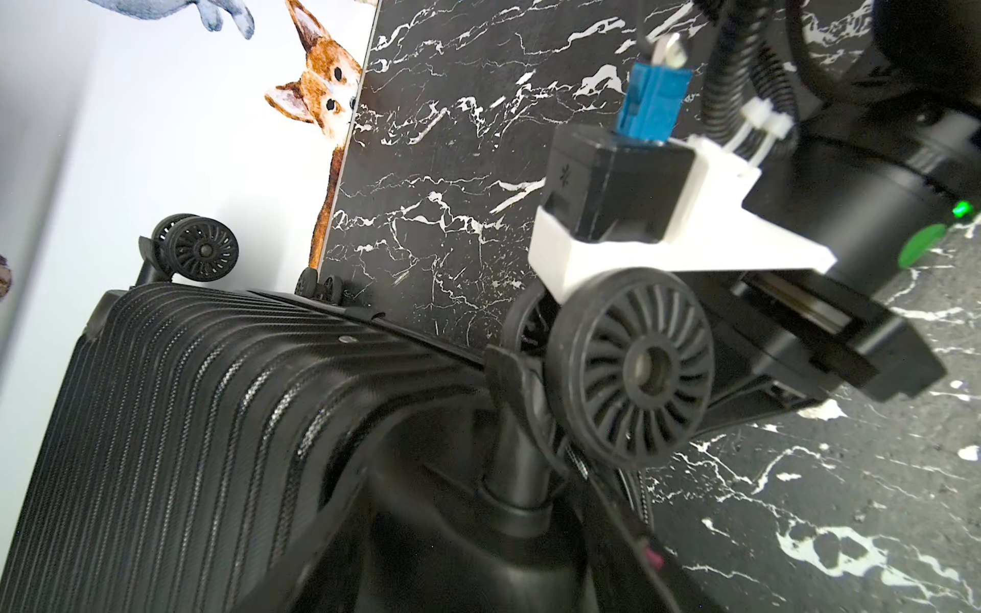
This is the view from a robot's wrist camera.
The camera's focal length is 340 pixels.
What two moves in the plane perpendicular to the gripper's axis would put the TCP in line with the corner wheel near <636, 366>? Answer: right: 37 mm, up: 37 mm
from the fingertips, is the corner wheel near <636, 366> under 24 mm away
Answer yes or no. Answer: no
